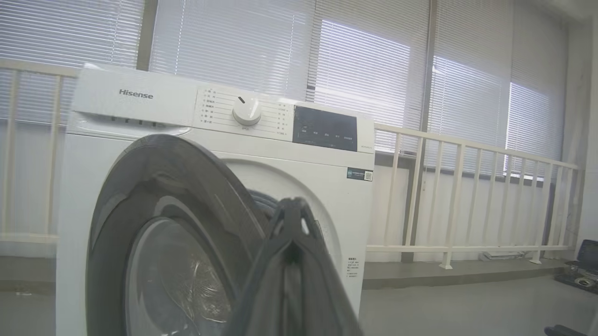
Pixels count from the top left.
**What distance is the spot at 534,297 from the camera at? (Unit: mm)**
Looks like 1397 mm.

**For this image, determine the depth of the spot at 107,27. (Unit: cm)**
Roughly 119.6 cm.

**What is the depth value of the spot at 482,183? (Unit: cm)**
The depth is 172.4 cm.

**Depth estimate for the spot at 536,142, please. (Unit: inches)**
77.3 in from the camera.

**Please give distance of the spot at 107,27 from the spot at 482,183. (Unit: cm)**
264.2 cm

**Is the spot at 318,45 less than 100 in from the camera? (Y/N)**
Y.

